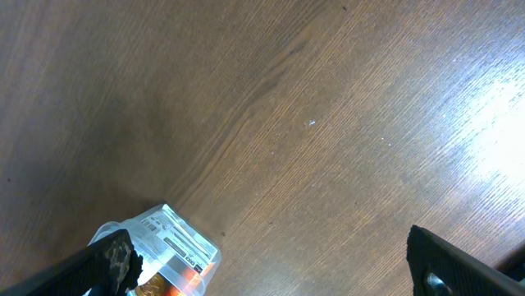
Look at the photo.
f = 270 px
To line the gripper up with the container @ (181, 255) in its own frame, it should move 9.0cm left and 16.5cm down.
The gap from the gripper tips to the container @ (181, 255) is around 24.1cm.
